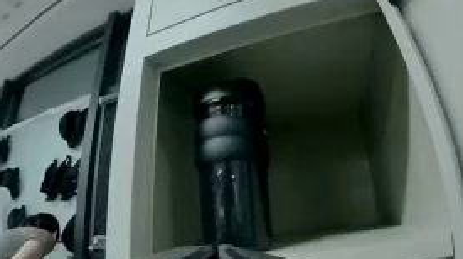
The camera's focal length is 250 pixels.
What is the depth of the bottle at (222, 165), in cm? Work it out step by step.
Physical size ≈ 8.2 cm
Edges: (197, 166), (266, 164)
Size in the image = √((266 − 197)² + (166 − 164)²) = 69 px
Distance from the camera = focal length × physical size ÷ size in the image = 250 × 8.2 ÷ 69 = 29.7 cm
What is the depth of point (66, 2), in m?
1.695
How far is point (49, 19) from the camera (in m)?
1.821
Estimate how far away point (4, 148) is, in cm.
211.9
